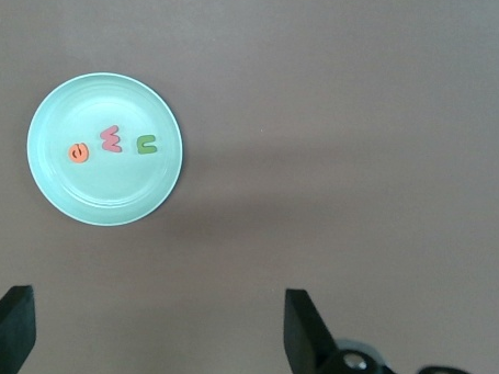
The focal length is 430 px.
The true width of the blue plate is 19.7 cm.
